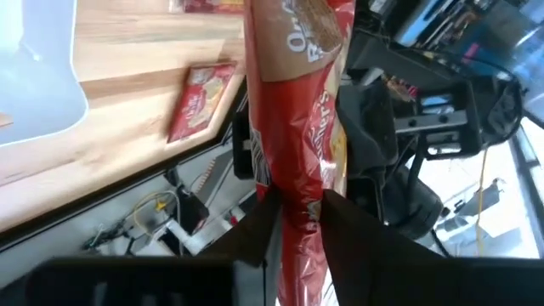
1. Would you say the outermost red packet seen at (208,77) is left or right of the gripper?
Left.
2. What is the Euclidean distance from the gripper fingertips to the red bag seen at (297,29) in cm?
About 6 cm.
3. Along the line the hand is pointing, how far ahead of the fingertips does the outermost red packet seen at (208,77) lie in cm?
About 37 cm.
